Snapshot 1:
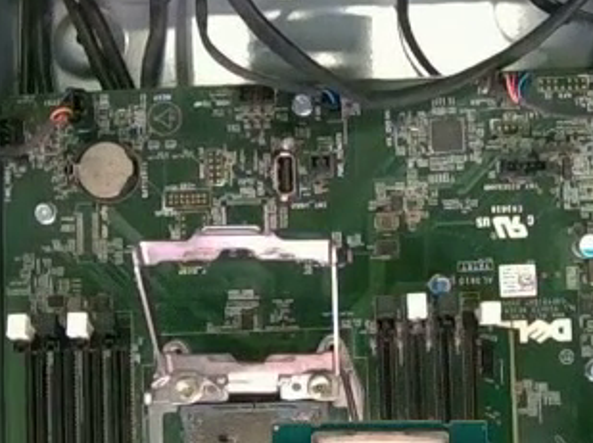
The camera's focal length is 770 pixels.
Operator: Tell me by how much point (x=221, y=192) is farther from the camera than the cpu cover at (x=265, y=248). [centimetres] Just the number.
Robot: 4
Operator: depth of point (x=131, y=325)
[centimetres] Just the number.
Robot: 27
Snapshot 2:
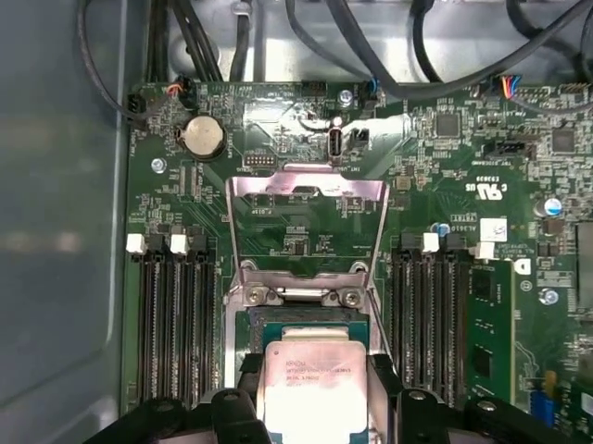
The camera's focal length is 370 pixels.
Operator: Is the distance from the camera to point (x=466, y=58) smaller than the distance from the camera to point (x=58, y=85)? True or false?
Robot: false
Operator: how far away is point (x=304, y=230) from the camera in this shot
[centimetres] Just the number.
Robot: 18
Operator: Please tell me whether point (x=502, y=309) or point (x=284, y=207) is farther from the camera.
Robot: point (x=284, y=207)
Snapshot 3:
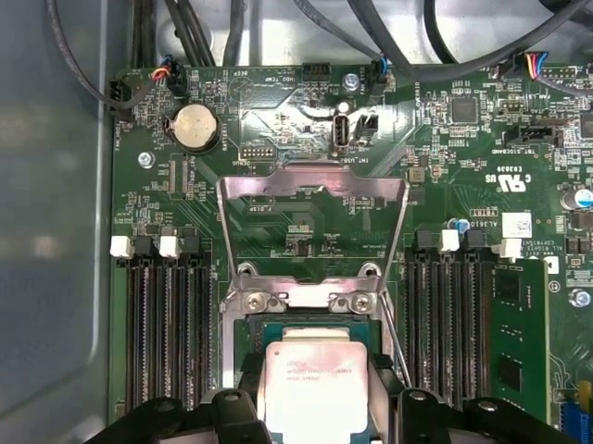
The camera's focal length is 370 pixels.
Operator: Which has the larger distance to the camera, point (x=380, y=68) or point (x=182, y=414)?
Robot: point (x=380, y=68)
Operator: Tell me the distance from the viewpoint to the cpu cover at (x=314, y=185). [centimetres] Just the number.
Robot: 17
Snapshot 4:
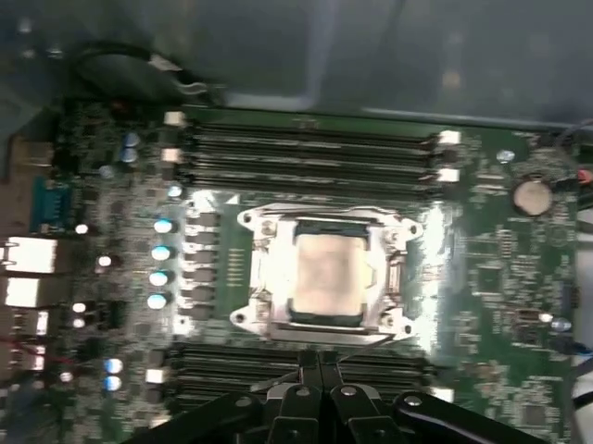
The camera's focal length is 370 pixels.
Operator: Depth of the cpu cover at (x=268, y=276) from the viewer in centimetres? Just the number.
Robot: 20
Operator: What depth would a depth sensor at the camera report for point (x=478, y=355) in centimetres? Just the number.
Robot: 21
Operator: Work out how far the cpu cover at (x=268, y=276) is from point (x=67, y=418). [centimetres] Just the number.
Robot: 14
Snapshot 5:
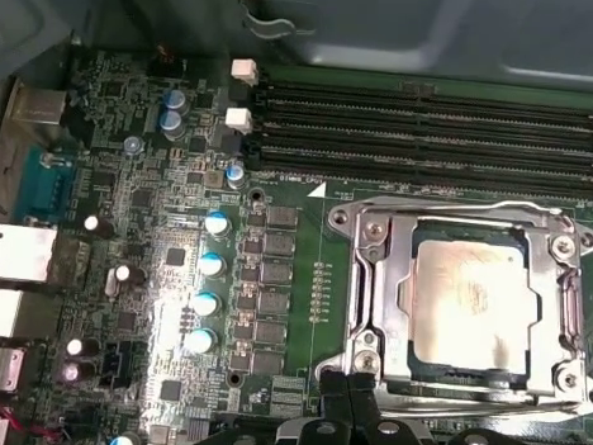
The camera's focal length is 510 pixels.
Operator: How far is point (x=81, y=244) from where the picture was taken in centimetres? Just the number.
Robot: 18
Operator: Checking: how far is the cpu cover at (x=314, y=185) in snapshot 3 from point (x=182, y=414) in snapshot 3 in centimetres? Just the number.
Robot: 10
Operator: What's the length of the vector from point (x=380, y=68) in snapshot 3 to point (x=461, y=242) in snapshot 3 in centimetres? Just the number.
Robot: 8
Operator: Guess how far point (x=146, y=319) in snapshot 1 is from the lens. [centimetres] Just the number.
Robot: 27
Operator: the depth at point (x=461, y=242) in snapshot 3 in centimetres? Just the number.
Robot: 16
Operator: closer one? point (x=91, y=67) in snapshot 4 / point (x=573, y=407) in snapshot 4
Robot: point (x=91, y=67) in snapshot 4
